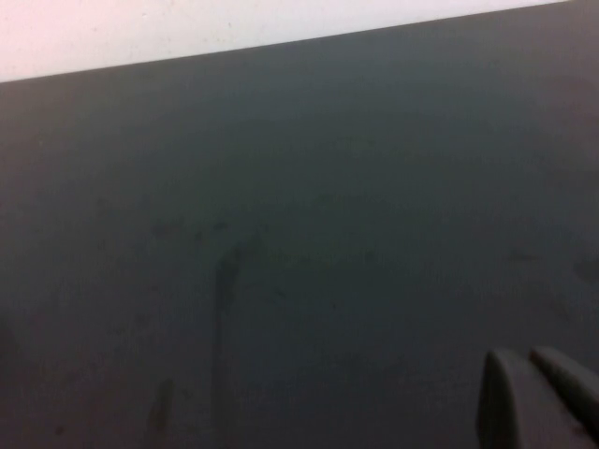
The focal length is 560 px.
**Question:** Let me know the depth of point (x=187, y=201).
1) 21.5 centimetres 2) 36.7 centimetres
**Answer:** 2)

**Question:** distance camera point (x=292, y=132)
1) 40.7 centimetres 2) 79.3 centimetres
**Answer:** 1)

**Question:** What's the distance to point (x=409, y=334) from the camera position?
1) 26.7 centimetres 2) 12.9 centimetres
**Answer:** 1)

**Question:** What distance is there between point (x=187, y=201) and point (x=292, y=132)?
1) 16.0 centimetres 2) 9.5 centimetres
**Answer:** 2)

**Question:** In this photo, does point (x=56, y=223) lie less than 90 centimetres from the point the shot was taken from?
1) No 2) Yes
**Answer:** 2)

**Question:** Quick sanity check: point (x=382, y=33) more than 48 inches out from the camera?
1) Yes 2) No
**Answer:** 2)

